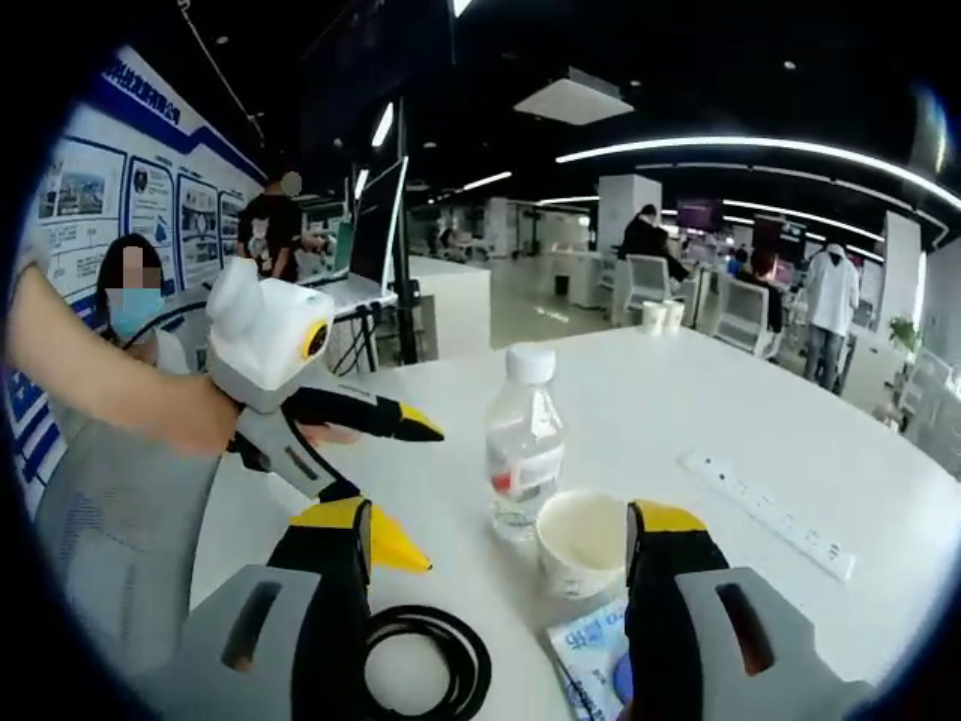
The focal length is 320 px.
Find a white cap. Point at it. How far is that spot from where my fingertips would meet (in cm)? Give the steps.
Where the fingertips would meet: at (522, 495), depth ≈ 12.8 cm
White cap: at (532, 364), depth ≈ 19.5 cm
Forward = object depth - fingertip depth = 19.5 - 12.8 = 6.7 cm
Right of the fingertips ≈ 1.1 cm
Down from the fingertips ≈ -5.6 cm
Total distance = sqrt(forward^2 + right^2 + down^2) = sqrt(6.7^2 + 1.1^2 + (-5.6)^2) = 8.8 cm
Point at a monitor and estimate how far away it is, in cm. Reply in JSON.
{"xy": [376, 226], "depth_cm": 54.0}
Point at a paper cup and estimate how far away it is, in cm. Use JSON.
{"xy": [581, 529], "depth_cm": 20.4}
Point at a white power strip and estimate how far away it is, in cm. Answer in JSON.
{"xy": [709, 466], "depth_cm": 32.0}
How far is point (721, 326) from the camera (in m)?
1.932
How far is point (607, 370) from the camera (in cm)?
59.0
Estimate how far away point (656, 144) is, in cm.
308.3
